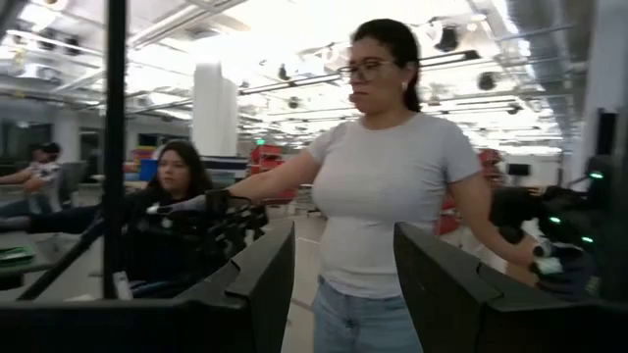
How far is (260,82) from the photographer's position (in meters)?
5.058

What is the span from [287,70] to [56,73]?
319.8 cm

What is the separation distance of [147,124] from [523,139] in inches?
214.86

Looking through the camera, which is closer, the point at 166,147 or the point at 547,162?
the point at 166,147

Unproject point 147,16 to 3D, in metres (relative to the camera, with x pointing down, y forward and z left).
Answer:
(-1.932, 3.717, 1.999)

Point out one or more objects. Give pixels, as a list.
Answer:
- person (387,186)

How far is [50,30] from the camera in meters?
4.231

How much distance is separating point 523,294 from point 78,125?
5.591 meters

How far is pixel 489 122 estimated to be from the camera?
179.31 inches

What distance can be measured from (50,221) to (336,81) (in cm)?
426.2

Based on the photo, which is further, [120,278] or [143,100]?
[143,100]

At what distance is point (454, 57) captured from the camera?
3.943m

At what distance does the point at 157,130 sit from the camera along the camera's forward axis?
4709 mm

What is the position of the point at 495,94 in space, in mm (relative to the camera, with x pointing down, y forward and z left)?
(-1213, 4507, -2548)

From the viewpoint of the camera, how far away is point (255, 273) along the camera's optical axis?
0.068 meters

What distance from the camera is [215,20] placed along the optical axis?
3.956 meters

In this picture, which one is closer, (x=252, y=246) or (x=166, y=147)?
(x=252, y=246)

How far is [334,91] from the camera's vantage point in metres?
4.981
